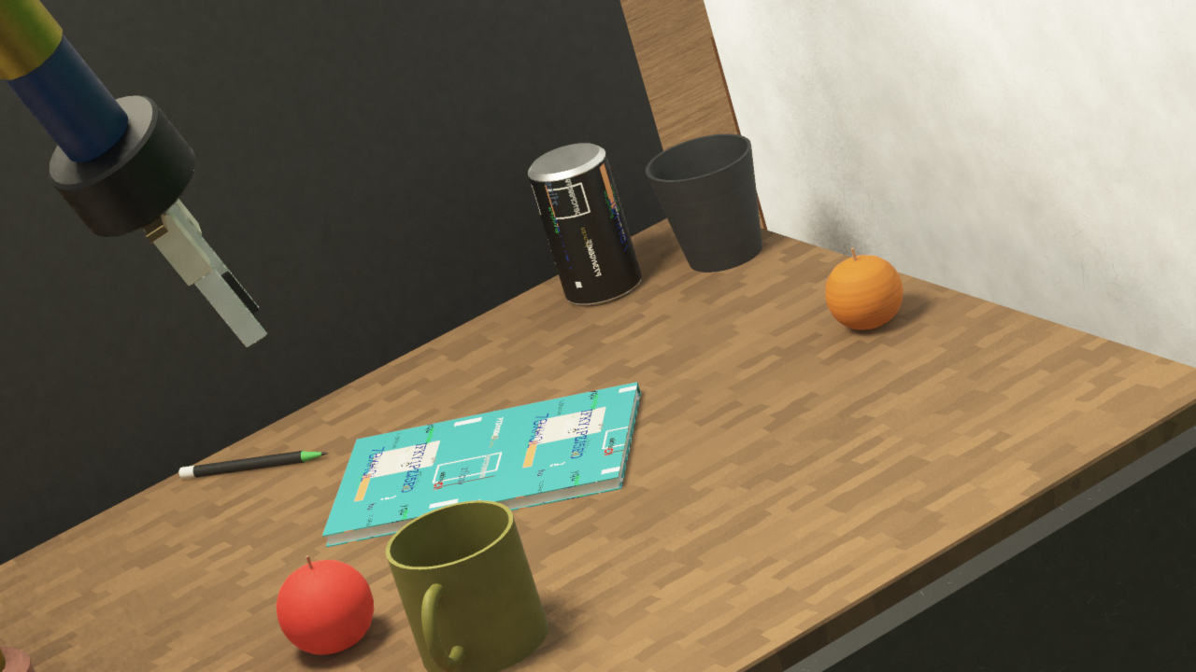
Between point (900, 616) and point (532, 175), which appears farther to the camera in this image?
point (532, 175)

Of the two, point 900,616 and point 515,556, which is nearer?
point 900,616

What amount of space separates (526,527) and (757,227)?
0.44m

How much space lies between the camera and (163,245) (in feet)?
6.75

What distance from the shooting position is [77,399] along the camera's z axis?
2773 mm

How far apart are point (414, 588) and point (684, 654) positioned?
0.19m

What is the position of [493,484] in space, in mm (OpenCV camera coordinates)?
(-78, 111, 2583)

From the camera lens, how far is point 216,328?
9.273 ft

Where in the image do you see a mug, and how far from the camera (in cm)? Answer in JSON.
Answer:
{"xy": [467, 588], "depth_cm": 231.8}

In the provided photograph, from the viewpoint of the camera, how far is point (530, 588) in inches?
92.68

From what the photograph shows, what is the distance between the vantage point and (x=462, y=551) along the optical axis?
7.885ft

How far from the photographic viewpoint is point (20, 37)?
196.8 centimetres

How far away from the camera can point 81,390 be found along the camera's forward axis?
277.4cm

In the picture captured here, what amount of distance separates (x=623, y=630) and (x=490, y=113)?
701 millimetres

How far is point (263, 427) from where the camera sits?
9.413 feet

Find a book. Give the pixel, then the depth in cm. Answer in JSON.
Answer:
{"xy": [487, 462], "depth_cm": 262.1}

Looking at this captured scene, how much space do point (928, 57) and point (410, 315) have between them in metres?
0.51

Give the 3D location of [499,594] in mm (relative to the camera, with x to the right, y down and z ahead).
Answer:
(-66, 173, 2328)

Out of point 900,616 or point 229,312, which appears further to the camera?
point 229,312
